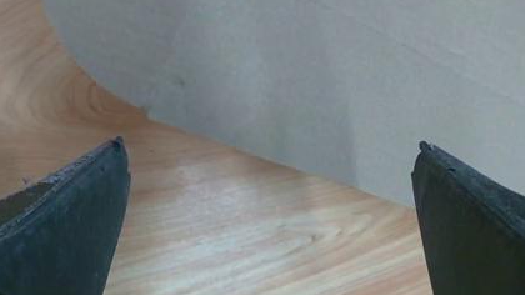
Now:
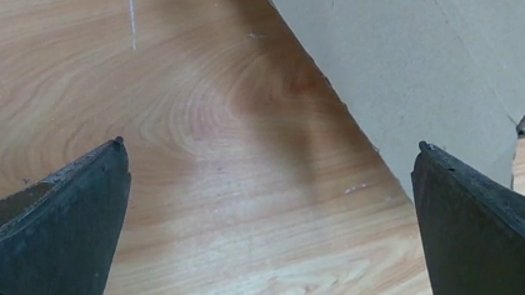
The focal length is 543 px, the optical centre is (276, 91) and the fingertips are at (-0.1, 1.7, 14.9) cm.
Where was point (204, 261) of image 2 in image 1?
[217, 206]
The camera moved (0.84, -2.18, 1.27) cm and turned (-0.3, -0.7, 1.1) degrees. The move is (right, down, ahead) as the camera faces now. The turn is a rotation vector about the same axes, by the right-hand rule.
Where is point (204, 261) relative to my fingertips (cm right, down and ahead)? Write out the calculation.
In image 1: (217, 206)
Lens distortion: small
Corrected for the turn = (217, 206) rotated by (0.3, 0.7, -1.1) degrees = (226, 204)
Shift in y = 204 - 261 = -57 px
Pixels from centre = 204 - 91 = 113 px
Depth = (focal length · move down - pixels from centre · move ahead) / shift = (543 · (-2.18) - 113 · 1.27) / (-57) = (-1183.74 - 143.51) / (-57) = -1327.25 / (-57) = 23.3 cm
Right of the camera = (x - centre x) · depth / focal length = (204 - 276) · 23.3 / 543 = -3.1 cm
Down from the camera = (y - centre y) · depth / focal length = (261 - 91) · 23.3 / 543 = 7.3 cm
From the fingertips = (right, down, depth) - fingertips = (-3.1, 7.3, 23.3) - (-0.1, 1.7, 14.9) = (-3.0, 5.6, 8.4) cm
Is that point where the fingertips would close? no
